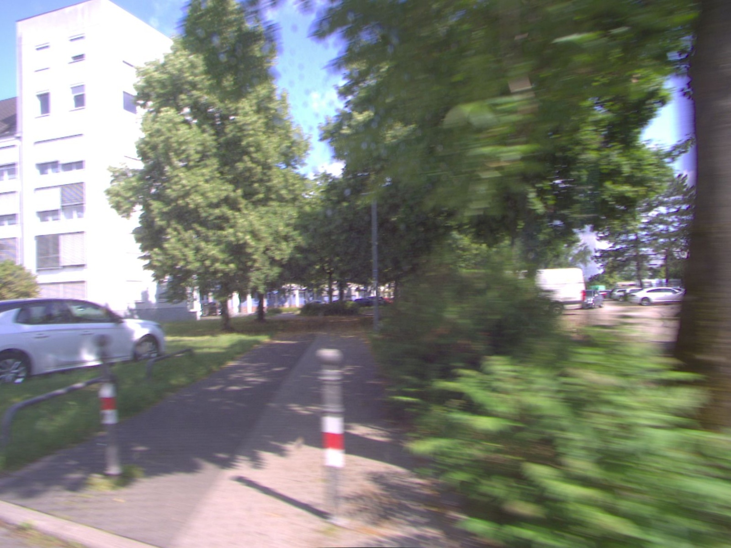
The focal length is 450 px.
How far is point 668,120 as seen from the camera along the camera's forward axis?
243 centimetres

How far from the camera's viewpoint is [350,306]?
33.4 meters

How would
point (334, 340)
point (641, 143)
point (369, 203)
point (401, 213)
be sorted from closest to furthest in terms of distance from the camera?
1. point (641, 143)
2. point (401, 213)
3. point (334, 340)
4. point (369, 203)

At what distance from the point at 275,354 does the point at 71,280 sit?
26.0 metres

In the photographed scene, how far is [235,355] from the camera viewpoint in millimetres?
10155

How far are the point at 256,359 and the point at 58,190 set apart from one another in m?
28.5

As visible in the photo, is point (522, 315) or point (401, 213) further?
point (401, 213)

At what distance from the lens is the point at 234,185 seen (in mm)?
17102

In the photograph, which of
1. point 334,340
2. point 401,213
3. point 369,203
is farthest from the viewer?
point 369,203

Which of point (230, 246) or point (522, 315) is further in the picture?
point (230, 246)

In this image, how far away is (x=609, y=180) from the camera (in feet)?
44.3

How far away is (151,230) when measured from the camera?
1862 cm

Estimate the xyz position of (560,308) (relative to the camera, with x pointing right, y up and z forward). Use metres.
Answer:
(1.49, -0.26, 3.41)

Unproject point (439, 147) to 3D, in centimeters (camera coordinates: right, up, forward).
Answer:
(44, 73, 269)

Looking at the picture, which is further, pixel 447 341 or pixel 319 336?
pixel 319 336

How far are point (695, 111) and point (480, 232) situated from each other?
13744 millimetres

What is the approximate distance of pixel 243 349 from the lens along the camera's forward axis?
11292mm

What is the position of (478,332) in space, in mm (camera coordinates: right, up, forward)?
(1374, -689, 5439)

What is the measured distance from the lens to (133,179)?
16.9 metres

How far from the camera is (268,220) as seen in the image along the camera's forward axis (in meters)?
17.3

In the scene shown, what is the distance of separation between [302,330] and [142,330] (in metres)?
7.03

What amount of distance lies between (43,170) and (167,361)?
121ft

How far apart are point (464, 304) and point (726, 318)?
109 inches
